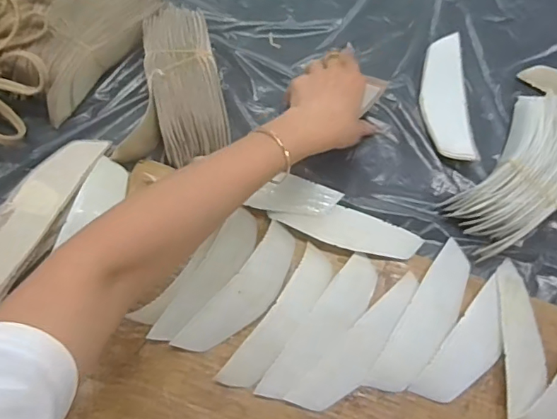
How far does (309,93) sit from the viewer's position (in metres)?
0.460

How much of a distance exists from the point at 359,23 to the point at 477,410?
441 millimetres

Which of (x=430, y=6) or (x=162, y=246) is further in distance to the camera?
(x=430, y=6)

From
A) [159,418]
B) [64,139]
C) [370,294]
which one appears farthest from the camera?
[64,139]

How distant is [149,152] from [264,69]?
0.163 metres

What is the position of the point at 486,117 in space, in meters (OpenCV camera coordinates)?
(0.232, -0.103, 0.554)

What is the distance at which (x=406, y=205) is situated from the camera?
0.514 m

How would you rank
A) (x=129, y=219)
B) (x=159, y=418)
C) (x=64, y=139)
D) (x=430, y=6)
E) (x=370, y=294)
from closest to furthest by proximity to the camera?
(x=129, y=219)
(x=159, y=418)
(x=370, y=294)
(x=64, y=139)
(x=430, y=6)

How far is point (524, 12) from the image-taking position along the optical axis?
0.611 metres

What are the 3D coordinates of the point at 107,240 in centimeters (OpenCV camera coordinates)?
(-11.0, 2.0, 32.0)

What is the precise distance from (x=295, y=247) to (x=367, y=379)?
137mm

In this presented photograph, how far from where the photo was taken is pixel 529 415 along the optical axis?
0.422 metres

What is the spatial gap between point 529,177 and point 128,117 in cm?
42.1

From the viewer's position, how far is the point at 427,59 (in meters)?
0.575

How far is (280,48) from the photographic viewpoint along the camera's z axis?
58.5 cm

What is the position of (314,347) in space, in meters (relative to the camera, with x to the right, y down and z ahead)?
(0.032, 0.122, 0.441)

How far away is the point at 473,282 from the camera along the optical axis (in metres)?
0.479

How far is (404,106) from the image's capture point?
21.82 inches

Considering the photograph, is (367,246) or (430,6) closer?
(367,246)

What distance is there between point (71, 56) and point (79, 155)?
4.05 inches

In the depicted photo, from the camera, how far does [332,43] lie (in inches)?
23.20

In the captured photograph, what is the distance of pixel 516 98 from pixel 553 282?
0.210 m
